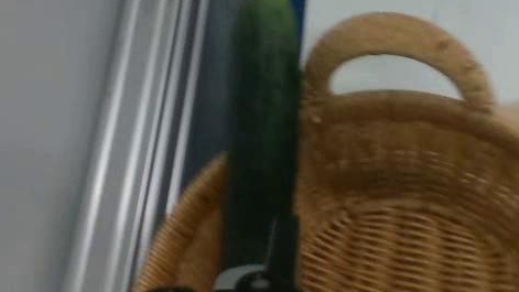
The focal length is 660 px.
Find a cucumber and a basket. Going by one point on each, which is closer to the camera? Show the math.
Cucumber: at (266, 43), depth ≈ 34.7 cm
Basket: at (445, 225), depth ≈ 40.8 cm
Comparison: 34.7 < 40.8
Answer: cucumber
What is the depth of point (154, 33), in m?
0.623
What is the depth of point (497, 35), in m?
0.473
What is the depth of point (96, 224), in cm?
55.3
